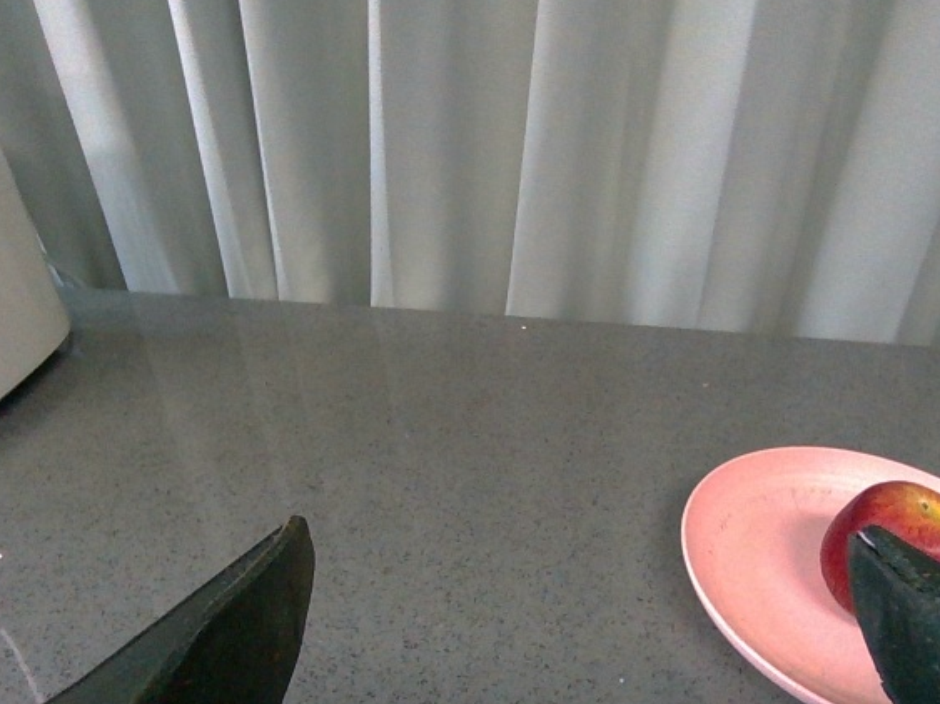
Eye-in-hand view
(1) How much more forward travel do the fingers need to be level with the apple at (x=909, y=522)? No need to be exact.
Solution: 200 millimeters
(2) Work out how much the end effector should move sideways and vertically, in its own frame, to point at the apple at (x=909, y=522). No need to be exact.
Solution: 206 millimeters right and 165 millimeters down
